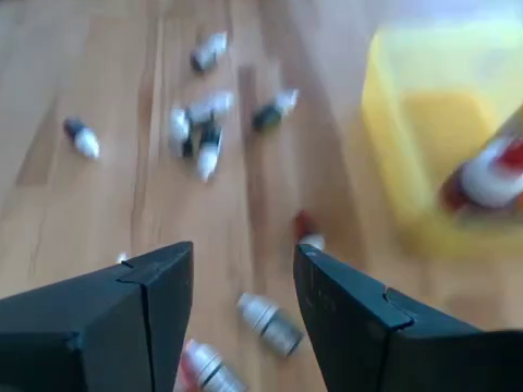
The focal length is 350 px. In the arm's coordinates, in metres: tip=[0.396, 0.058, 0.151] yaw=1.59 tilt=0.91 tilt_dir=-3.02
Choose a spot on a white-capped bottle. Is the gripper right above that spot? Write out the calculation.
White-capped bottle: at (265, 317)
Spot straight below the gripper: (260, 338)
Error right in the image ≈ 0.003 m
Error up in the image ≈ 0.012 m
Image right, in the arm's axes = (cos(yaw), sin(yaw)) = (cos(1.59), sin(1.59)) = (-0.019, 1.000)
Image up, in the arm's axes = (-sin(yaw), cos(yaw)) = (-1.000, -0.019)
Move = error right × image right + error up × image up = 0.003 × (-0.019, 1.000) + 0.012 × (-1.000, -0.019) = (-0.012, 0.003) m
New position = tip + move = (0.396, 0.058) + (-0.012, 0.003) = (0.384, 0.061) m
Distance to move = √((-0.012)² + 0.003²) = 0.012 m
Lined up (within 0.02 m)? 0.012 < 0.02, so yes
